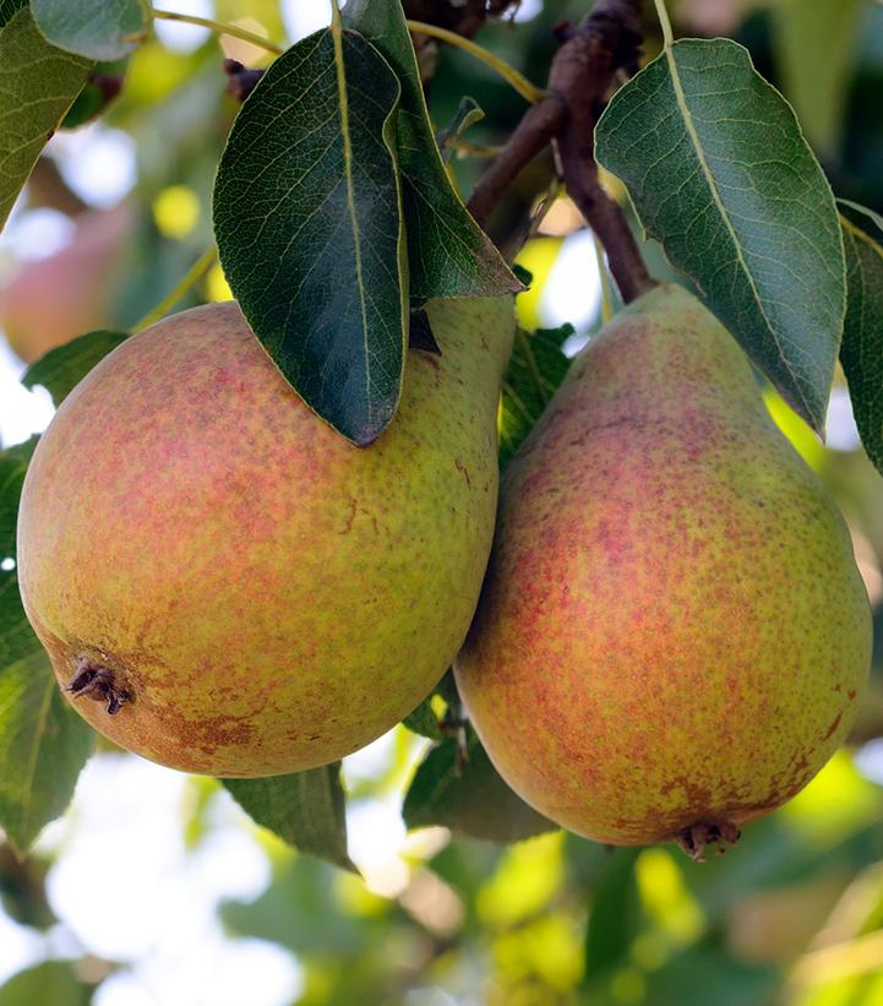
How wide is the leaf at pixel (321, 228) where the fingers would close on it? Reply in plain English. 3.1 cm wide.
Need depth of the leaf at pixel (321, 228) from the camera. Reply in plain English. Maybe 35.9 cm.
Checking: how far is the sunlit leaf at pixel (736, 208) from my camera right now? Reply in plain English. It's roughly 36.8 cm from the lens.
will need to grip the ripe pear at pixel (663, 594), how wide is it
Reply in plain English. Something like 6.5 cm.
